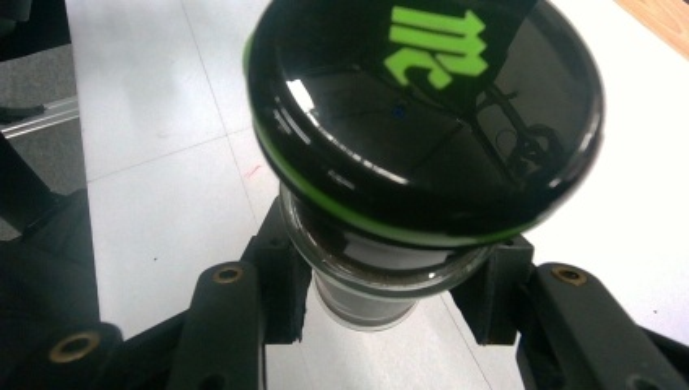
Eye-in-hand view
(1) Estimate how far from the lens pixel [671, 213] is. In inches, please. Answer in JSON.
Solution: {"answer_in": 9.7}
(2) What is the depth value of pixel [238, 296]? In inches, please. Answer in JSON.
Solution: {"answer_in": 2.5}
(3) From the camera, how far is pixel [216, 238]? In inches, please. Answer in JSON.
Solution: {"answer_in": 9.4}
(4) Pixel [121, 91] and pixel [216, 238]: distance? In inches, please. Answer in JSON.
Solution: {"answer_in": 6.6}
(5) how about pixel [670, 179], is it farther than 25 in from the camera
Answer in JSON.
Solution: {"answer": false}
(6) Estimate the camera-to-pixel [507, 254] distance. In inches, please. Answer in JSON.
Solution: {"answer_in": 2.9}
